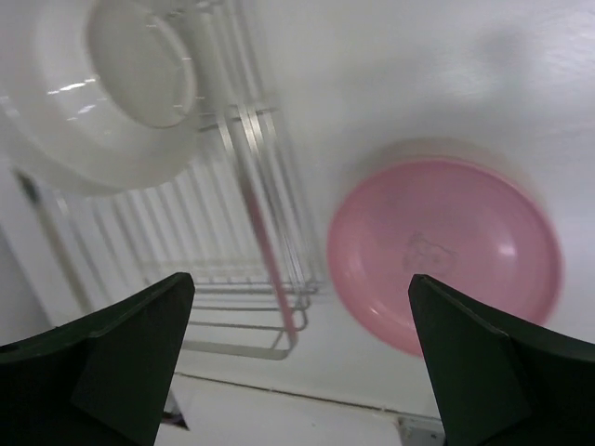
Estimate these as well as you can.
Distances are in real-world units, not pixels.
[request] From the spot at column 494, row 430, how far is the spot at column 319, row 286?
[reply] about 32.9 cm
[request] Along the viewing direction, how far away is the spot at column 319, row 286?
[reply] about 41.2 cm
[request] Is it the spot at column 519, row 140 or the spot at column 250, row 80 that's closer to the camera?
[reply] the spot at column 519, row 140
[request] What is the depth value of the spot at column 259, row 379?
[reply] about 52.8 cm
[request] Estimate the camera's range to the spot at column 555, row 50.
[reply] about 24.8 cm
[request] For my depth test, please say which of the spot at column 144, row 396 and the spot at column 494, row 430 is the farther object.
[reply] the spot at column 144, row 396
